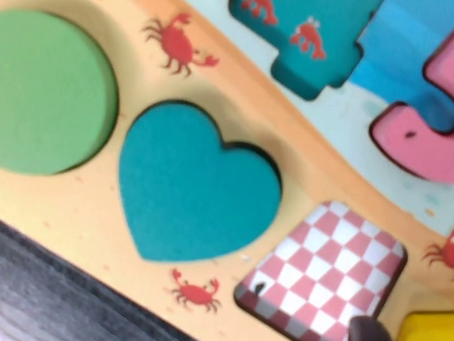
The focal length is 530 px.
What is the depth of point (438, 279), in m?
0.124
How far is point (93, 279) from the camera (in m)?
0.139
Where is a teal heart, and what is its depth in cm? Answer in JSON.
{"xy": [191, 197], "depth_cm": 11.7}
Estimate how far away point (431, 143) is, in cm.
11.2
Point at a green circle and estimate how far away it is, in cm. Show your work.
Location: (35, 89)
Endpoints: (43, 11), (43, 174)
Size in pixels = 174 - 11 = 163 px
Actual size ≈ 3.4 cm
Depth = focal length * actual size / size in pixels = 530 * 3.4 / 163 = 11.1 cm
